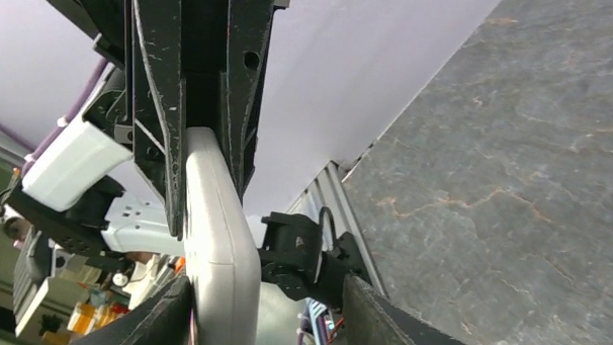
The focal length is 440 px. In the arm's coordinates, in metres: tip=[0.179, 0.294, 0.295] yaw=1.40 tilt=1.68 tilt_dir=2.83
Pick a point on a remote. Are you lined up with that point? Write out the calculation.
Remote: pixel (222, 265)
Going straight down, the gripper lands: below the picture
Offset right in the picture ≈ 0.019 m
Offset up in the picture ≈ -0.023 m (as if seen from straight overhead; perspective puts the point's pixel above the landing spot)
Picture right, in the arm's axes = (cos(yaw), sin(yaw)) = (cos(1.40), sin(1.40)) = (0.170, 0.985)
Picture up, in the arm's axes = (-sin(yaw), cos(yaw)) = (-0.985, 0.170)
Move = offset right * picture right + offset up * picture up = 0.019 * (0.170, 0.985) + (-0.023) * (-0.985, 0.170) = (0.026, 0.015) m
New position = tip + move = (0.179, 0.294) + (0.026, 0.015) = (0.205, 0.309) m
Length of the move = sqrt(0.026^2 + 0.015^2) = 0.030 m
Lined up (within 0.02 m)? 0.030 >= 0.02, so no
